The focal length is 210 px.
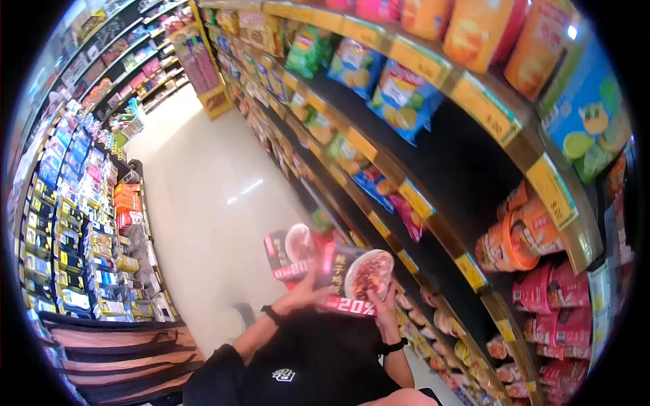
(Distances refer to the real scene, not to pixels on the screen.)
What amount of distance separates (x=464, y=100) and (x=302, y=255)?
0.633 m

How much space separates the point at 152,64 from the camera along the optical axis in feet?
6.575

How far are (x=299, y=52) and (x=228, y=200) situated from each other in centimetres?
209.9

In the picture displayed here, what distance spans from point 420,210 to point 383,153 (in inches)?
5.73

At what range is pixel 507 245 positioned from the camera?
222 millimetres

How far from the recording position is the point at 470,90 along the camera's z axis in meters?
0.168

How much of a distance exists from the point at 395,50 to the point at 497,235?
333 millimetres

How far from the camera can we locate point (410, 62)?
0.212 m

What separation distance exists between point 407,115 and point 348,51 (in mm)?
234

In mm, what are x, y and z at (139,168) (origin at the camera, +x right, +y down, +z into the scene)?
(-2308, -380, 1822)

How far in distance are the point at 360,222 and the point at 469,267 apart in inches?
21.59

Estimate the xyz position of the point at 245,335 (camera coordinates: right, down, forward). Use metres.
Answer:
(-0.184, 0.325, 0.391)

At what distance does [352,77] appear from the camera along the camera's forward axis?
467mm

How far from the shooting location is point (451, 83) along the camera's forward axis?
18.4 centimetres

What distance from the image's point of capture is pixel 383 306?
0.403 m

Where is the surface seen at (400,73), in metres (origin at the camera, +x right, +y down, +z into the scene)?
(0.159, -0.257, 0.351)

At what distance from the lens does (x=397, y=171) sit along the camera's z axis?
426 mm

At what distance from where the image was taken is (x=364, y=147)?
456 mm
